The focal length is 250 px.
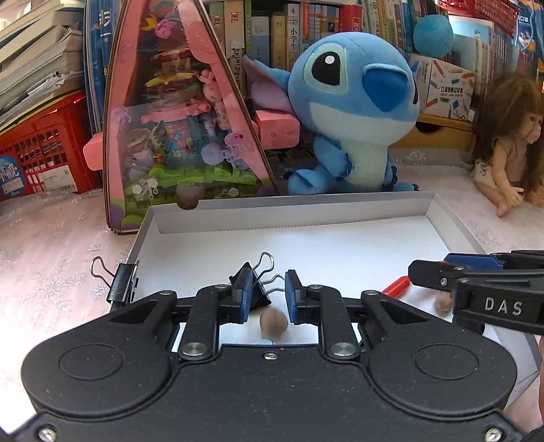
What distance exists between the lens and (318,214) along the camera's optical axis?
238mm

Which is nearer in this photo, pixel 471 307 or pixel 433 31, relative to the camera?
pixel 471 307

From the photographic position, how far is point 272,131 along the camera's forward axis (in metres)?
0.240

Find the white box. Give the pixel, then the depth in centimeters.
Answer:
[452, 218], 21.4 centimeters

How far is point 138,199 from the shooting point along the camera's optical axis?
0.223m

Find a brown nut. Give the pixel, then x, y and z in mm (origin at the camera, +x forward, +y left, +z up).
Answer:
[274, 322], at (156, -2, -71)

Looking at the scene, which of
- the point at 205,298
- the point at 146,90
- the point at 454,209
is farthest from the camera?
the point at 454,209

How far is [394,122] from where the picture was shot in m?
0.208

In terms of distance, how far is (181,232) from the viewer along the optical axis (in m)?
0.231

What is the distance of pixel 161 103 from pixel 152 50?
0.049 meters

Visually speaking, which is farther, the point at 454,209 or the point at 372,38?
the point at 454,209

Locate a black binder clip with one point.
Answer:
(256,289)

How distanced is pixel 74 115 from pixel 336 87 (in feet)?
0.994

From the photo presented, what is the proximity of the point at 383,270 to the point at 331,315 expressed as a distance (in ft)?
0.477

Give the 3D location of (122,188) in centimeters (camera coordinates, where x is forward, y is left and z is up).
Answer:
(21.3, 14.1, 2.4)

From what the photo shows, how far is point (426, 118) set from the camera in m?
0.327

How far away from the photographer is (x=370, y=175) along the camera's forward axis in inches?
9.56

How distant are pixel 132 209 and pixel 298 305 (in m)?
0.199

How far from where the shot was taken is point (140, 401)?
37 millimetres

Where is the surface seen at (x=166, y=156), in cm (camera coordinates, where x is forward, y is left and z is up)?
(21.5, 9.5, 5.2)
